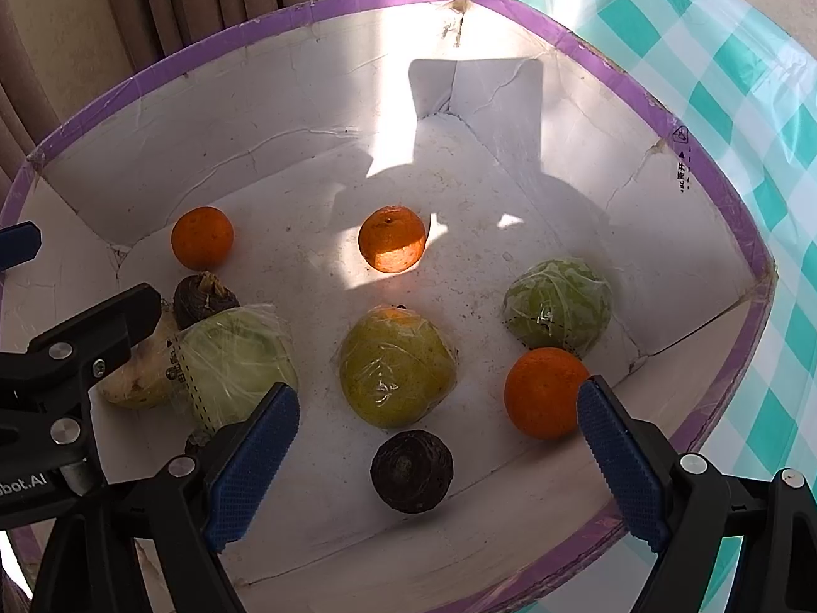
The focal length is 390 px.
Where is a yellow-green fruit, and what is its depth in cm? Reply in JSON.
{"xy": [397, 367], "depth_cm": 17.7}
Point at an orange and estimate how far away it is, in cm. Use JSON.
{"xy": [544, 381], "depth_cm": 17.0}
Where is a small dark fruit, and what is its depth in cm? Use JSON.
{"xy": [411, 466], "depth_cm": 15.9}
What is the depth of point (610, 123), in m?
0.183
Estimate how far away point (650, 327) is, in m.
0.204
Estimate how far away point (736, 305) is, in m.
0.135
